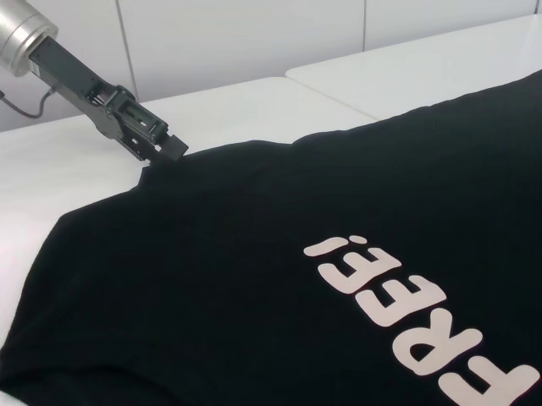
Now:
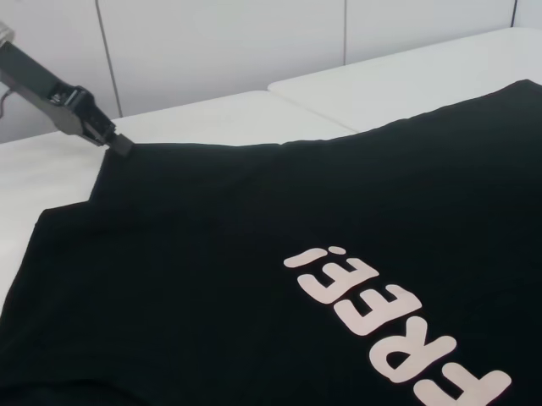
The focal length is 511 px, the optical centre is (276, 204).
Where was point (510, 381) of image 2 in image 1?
[538, 377]
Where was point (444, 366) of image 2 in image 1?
[470, 359]
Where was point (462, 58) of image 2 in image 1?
[485, 45]
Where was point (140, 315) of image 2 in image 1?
[159, 302]
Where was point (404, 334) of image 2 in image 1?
[428, 326]
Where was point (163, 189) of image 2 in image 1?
[181, 176]
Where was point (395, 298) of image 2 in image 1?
[418, 289]
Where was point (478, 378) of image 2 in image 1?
[506, 372]
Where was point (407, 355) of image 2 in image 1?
[432, 348]
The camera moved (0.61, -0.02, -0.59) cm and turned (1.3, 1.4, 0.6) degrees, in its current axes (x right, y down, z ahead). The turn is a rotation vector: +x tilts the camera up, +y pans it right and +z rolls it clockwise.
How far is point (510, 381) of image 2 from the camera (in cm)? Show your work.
In image 1: (538, 377)
Lens distortion: small
With the camera's turn undone = (538, 377) rotated by (-1.3, -1.4, -0.6) degrees = (526, 385)
Shift in x = 526 − 510 = 16 px
Pixels from centre = 526 − 276 = 250 px
Depth = (focal length × move right − pixels from centre × move ahead) / shift = (511 × 0.61 − 250 × (-0.59)) / 16 = (311.71 − (-147.5)) / 16 = 459.21 / 16 = 28.7 cm
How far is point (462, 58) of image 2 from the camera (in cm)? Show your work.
In image 1: (485, 45)
Lens distortion: small
With the camera's turn undone = (485, 45) rotated by (-1.3, -1.4, -0.6) degrees = (468, 57)
Shift in x = 468 − 462 = 6 px, too small to triangulate
Depth ≈ 85.1 cm
